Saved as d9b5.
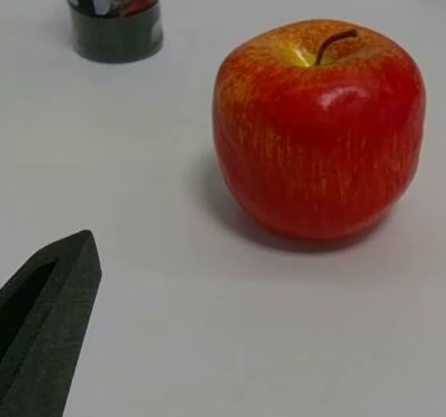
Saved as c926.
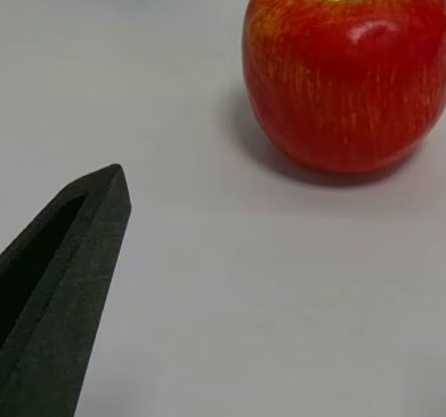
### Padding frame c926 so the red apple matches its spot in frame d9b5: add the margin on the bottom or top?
Top.

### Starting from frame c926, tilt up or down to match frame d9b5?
Up.

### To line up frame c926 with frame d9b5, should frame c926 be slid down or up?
Down.

